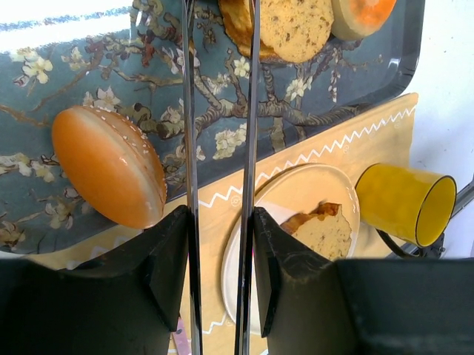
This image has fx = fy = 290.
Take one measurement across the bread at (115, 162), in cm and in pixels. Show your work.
Physical span ≈ 5.1 cm
Edges: (76, 188), (148, 142)
Span in the image = √((148 - 76)² + (188 - 142)²) = 85 px
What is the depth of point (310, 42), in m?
0.23
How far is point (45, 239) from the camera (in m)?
0.18
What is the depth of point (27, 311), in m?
0.04
